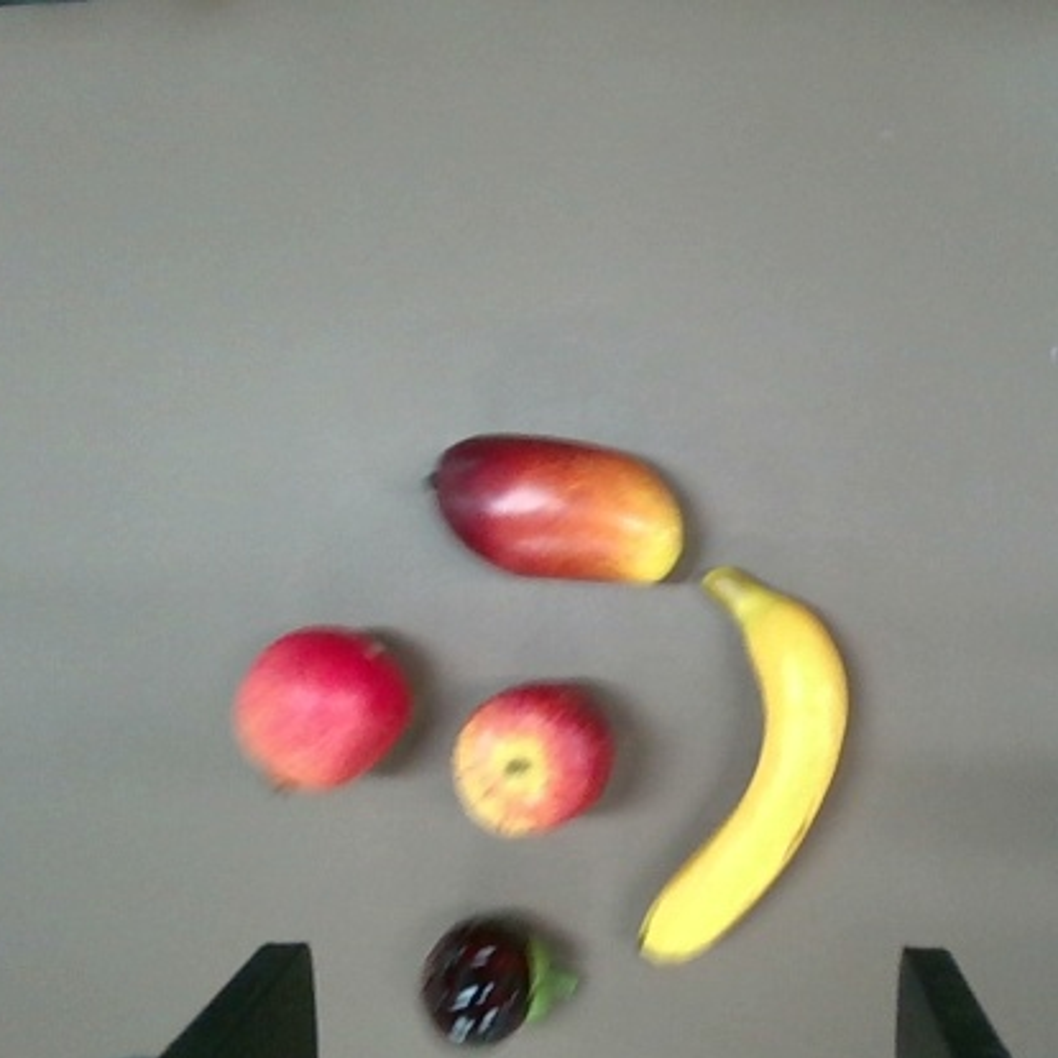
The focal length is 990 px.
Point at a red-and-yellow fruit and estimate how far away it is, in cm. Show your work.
Pixel: (320, 704)
Opposite edges: (246, 758), (391, 657)
Apparent span = sqrt((391 - 246)^2 + (758 - 657)^2) = 177 px
True span ≈ 8.3 cm
Depth = focal length * true span / apparent span = 990 * 8.3 / 177 = 46.4 cm
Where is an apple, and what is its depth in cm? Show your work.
Pixel: (537, 742)
Opposite edges: (457, 794), (606, 720)
Apparent span = sqrt((606 - 457)^2 + (794 - 720)^2) = 166 px
True span ≈ 7.6 cm
Depth = focal length * true span / apparent span = 990 * 7.6 / 166 = 45.3 cm
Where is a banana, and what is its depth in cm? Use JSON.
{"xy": [798, 665], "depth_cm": 45.0}
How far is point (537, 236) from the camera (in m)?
0.488
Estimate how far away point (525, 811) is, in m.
0.447
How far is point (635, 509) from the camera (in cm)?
44.7
